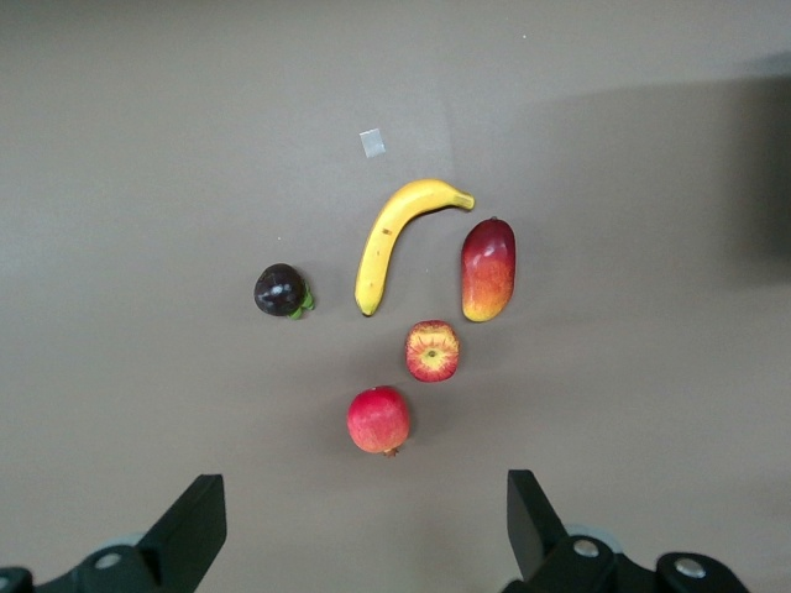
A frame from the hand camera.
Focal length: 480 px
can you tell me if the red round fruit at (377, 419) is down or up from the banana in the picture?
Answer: down
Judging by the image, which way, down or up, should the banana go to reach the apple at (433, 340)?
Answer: down
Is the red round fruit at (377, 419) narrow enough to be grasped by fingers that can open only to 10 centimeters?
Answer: yes
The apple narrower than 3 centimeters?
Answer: no
